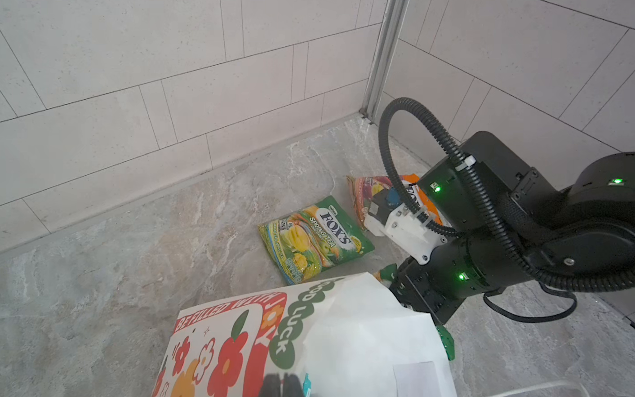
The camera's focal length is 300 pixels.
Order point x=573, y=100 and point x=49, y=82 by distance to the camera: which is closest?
Point x=49, y=82.
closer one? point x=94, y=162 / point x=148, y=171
Point x=94, y=162.
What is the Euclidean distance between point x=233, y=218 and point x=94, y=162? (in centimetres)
Roughly 26.2cm.
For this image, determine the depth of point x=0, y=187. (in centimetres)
Roughly 41.6cm.
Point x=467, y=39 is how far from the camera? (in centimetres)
Roughly 63.9cm.
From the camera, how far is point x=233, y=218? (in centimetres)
Roughly 55.8cm.
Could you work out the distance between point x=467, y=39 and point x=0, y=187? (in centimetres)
Roughly 85.6cm.
